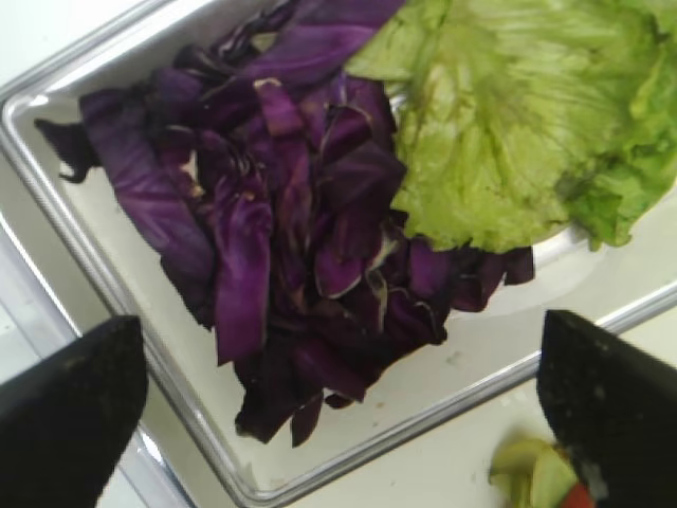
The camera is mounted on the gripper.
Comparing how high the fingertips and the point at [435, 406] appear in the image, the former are higher.
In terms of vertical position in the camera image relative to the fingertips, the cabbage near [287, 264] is further up.
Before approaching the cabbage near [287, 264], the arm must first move 1.7 centimeters to the left and 0.2 centimeters up.
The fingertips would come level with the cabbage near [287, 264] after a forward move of 4.3 centimeters.
